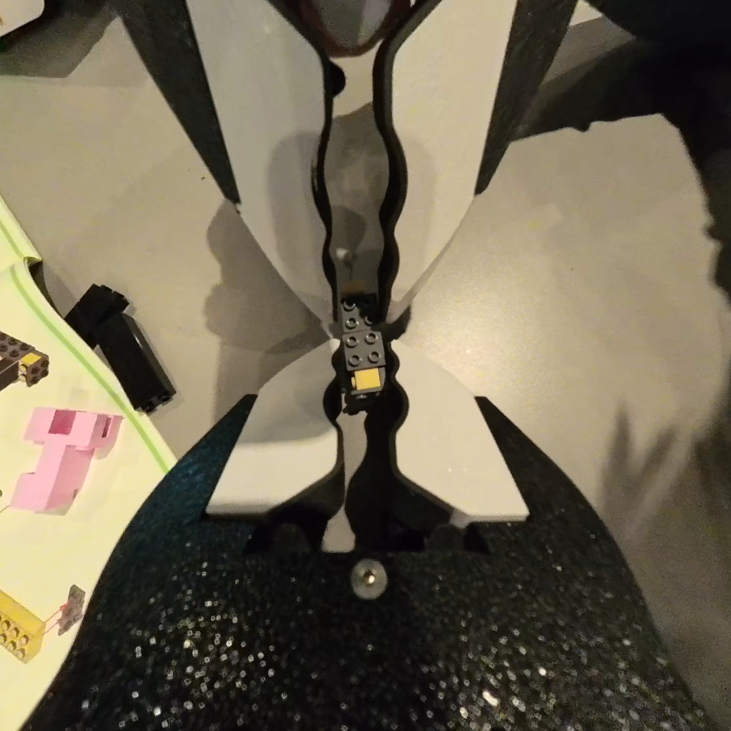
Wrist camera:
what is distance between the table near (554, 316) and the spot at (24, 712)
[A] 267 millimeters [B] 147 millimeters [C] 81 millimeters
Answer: A
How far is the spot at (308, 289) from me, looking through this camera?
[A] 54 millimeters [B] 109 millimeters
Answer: B
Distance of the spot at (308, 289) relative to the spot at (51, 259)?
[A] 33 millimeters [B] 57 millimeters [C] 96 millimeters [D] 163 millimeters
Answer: D
